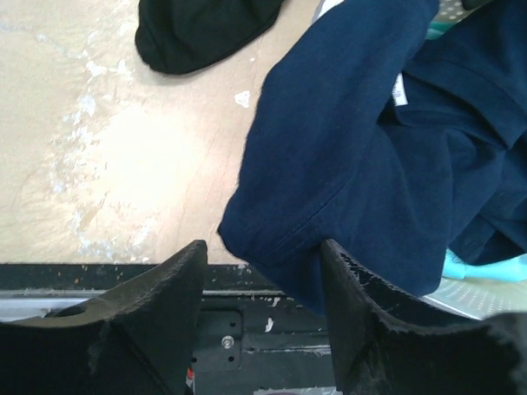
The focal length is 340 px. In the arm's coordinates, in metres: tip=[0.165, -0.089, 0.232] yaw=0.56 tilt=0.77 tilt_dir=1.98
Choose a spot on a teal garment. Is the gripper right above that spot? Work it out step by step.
Teal garment: pixel (522, 268)
Where the gripper would land: (263, 246)
Error right in the image ≈ 0.281 m
Error up in the image ≈ -0.070 m
Image right, in the arm's axes = (cos(yaw), sin(yaw)) = (cos(0.56), sin(0.56)) = (0.847, 0.531)
Image up, in the arm's axes = (-sin(yaw), cos(yaw)) = (-0.531, 0.847)
Move = error right × image right + error up × image up = 0.281 × (0.847, 0.531) + (-0.070) × (-0.531, 0.847) = (0.275, 0.090) m
Goal = tip + move = (0.165, -0.089) + (0.275, 0.090) = (0.440, 0.001) m
Length of the move = √(0.275² + 0.090²) = 0.289 m
Lined up (within 0.02 m)? 0.289 ≥ 0.02, so no
